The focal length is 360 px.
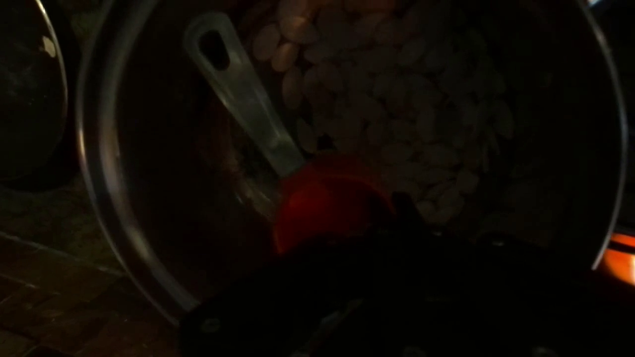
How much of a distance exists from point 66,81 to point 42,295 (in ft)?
0.667

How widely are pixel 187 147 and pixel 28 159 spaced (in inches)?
8.70

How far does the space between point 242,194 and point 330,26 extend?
0.354 ft

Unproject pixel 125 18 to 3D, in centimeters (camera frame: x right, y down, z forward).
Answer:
(-7.1, -5.9, 13.3)

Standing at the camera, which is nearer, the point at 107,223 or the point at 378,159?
the point at 107,223

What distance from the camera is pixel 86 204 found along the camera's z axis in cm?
35.9

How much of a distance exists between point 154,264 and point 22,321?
0.246 metres

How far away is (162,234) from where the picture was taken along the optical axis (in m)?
0.168

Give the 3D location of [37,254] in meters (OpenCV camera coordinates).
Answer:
(-0.296, 0.078, 0.382)

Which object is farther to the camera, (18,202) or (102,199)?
(18,202)

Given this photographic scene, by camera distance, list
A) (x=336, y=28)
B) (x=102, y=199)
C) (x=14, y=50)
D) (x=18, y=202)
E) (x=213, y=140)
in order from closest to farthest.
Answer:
(x=102, y=199) < (x=336, y=28) < (x=213, y=140) < (x=14, y=50) < (x=18, y=202)

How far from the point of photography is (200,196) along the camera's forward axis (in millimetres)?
197

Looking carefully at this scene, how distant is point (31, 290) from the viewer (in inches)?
13.28

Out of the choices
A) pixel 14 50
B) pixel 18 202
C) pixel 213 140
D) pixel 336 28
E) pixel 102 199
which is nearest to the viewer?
pixel 102 199

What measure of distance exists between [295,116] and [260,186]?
49 mm

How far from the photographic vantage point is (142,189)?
0.164 m

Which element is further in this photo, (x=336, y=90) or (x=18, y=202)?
(x=18, y=202)

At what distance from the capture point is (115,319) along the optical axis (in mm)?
324

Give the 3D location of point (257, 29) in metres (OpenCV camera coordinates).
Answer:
(-0.033, -0.080, 0.193)

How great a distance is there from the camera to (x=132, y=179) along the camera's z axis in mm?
159

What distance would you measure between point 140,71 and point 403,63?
120mm

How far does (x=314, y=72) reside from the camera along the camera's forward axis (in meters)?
0.195

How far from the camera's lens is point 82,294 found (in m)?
0.344
